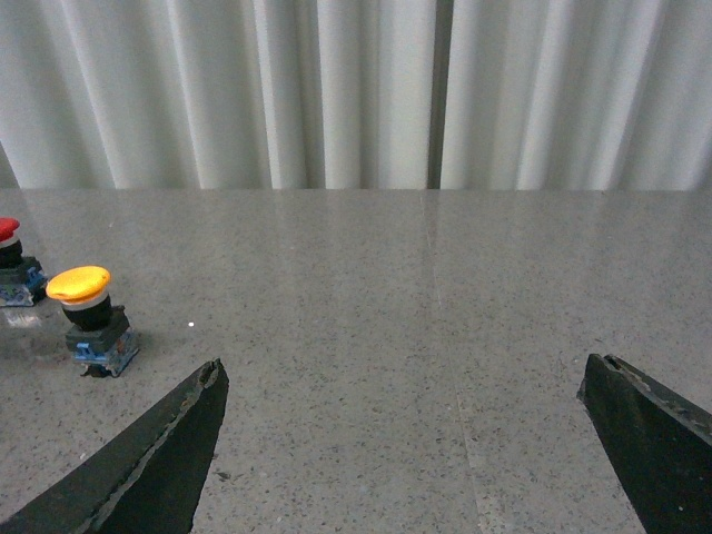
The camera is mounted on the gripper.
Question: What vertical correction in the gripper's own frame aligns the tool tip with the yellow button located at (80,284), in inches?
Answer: It's 3.1 in down in the gripper's frame.

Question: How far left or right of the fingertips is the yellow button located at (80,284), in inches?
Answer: 7.3 in to the left.

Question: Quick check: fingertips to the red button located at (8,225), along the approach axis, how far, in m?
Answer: 0.270 m forward.

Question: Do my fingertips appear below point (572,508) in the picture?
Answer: No.

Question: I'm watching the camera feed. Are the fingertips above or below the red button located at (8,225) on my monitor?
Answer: The fingertips appear below the red button located at (8,225) in the image.

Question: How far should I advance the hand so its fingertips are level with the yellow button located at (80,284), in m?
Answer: Approximately 0.165 m.

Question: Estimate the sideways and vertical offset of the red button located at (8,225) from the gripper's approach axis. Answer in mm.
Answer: The gripper should go 309 mm to the left and 84 mm down.

